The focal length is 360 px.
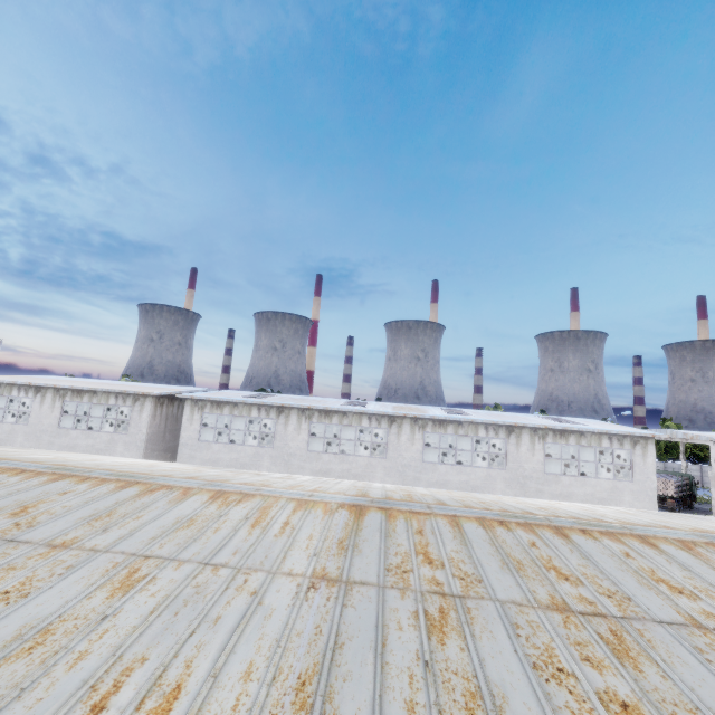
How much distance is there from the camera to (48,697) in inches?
132

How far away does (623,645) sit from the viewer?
4.58 m

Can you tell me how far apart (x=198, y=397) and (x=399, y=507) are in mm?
21330

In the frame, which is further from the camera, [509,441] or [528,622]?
[509,441]

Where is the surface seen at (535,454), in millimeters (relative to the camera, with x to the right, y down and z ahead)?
(11931, 6471, 23938)

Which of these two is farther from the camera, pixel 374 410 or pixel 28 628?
pixel 374 410

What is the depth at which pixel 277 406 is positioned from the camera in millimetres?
25766

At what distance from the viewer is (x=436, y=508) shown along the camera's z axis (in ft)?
28.9

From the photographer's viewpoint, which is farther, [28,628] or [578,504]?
[578,504]

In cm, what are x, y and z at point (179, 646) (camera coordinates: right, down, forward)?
(-202, 328, 406)

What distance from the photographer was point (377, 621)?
4.68 metres

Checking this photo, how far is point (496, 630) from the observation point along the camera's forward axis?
15.4 feet

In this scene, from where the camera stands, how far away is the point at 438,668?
4.01 metres

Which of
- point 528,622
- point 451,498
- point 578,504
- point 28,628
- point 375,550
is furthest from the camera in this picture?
point 578,504

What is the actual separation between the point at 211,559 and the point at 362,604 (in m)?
2.61

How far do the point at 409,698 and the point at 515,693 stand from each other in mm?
1155

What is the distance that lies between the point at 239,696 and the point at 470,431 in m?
22.8

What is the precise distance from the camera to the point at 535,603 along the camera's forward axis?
17.4 ft

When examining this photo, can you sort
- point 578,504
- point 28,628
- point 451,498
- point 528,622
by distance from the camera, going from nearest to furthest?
point 28,628 → point 528,622 → point 451,498 → point 578,504

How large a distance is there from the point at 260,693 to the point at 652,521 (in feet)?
38.5

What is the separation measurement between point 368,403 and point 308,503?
21.6m

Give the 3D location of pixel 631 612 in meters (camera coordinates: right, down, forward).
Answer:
(4.03, 3.75, 5.26)

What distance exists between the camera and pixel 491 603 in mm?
5227
